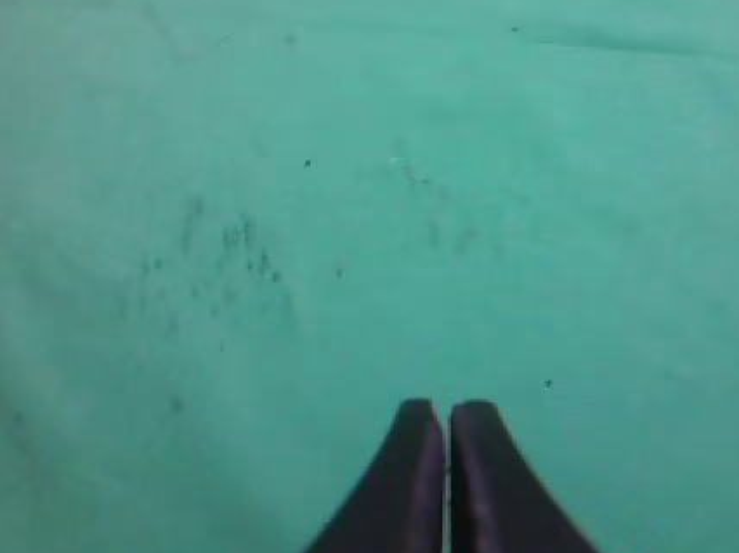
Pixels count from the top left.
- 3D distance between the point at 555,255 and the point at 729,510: 93 millimeters.
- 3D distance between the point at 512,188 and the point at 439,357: 65 millimeters.
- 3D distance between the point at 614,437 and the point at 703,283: 58 millimeters.
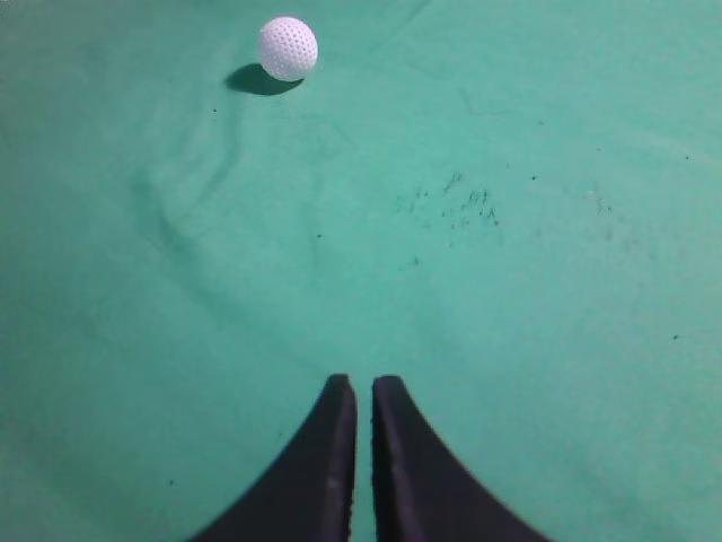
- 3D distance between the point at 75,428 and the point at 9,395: 36 millimeters.
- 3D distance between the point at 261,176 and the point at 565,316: 185 millimeters.
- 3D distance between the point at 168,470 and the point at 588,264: 212 millimeters.
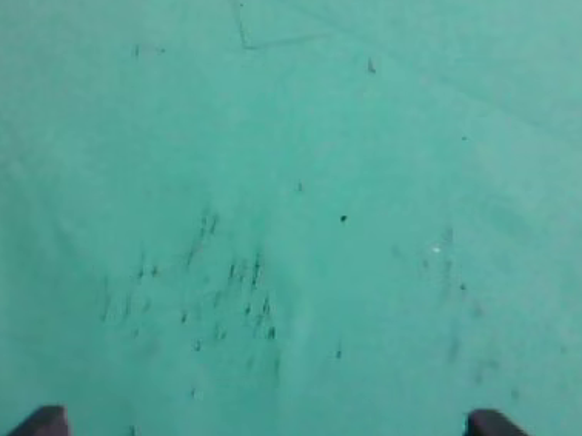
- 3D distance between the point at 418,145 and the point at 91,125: 110 millimeters.
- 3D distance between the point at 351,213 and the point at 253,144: 40 millimeters.
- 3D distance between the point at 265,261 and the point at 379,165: 50 millimeters.
